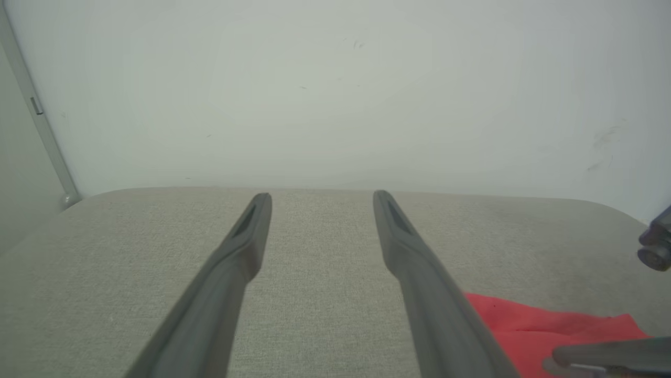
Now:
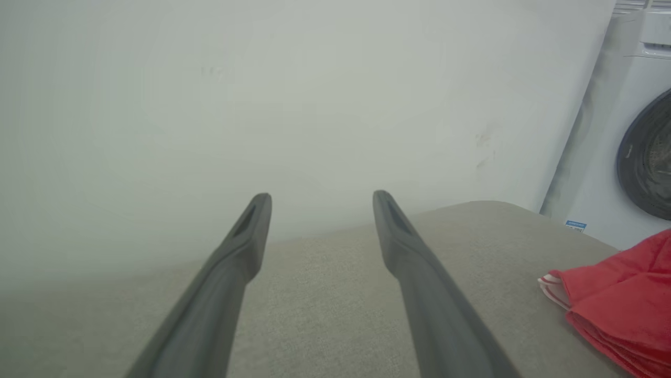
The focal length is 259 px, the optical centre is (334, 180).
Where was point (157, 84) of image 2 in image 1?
[323, 51]
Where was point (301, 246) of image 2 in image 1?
[409, 194]
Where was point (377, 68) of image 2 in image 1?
[505, 52]
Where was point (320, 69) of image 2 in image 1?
[451, 48]
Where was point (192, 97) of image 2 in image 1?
[344, 64]
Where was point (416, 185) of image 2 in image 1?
[517, 171]
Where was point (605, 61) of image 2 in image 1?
out of view
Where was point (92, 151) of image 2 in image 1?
[271, 96]
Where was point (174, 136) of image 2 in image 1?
[325, 93]
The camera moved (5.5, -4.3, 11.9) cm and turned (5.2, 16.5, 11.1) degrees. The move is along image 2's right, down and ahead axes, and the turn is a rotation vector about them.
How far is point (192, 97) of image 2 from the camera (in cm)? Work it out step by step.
Same point in image 1: (344, 64)
Lens distortion: small
With the camera's turn undone = (344, 64) rotated by (-5.2, -16.5, -11.1) degrees = (249, 94)
Shift in x = 249 - 192 = 57 px
Pixels from centre = 249 - 334 = -85 px
Depth = (focal length * move right - pixels from centre * move ahead) / shift = (259 * 5.5 - (-85) * 11.9) / 57 = (1424.5 - (-1011.5)) / 57 = 2436 / 57 = 42.7 cm
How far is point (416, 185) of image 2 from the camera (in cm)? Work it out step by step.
Same point in image 1: (517, 171)
Lens distortion: small
With the camera's turn undone = (517, 171) rotated by (-5.2, -16.5, -11.1) degrees = (420, 171)
Shift in y = 171 - 185 = -14 px
Pixels from centre = 171 - 180 = -9 px
Depth = (focal length * move down - pixels from centre * move ahead) / shift = (259 * (-4.3) - (-9) * 11.9) / (-14) = (-1113.7 - (-107.1)) / (-14) = -1006.6 / (-14) = 71.9 cm
